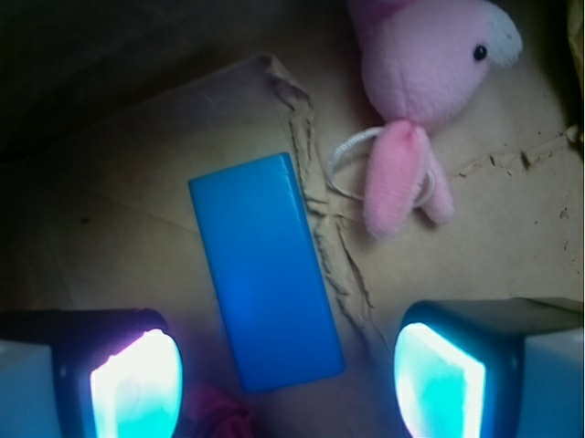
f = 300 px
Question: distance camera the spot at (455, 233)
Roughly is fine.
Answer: Approximately 5 inches.

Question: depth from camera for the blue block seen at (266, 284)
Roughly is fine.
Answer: I'd say 4 inches.

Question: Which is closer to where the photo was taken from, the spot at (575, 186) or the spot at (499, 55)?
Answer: The spot at (499, 55) is closer.

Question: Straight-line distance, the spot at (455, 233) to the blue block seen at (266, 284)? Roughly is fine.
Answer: 3 inches

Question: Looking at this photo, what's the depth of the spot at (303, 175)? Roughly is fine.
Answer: I'd estimate 5 inches.

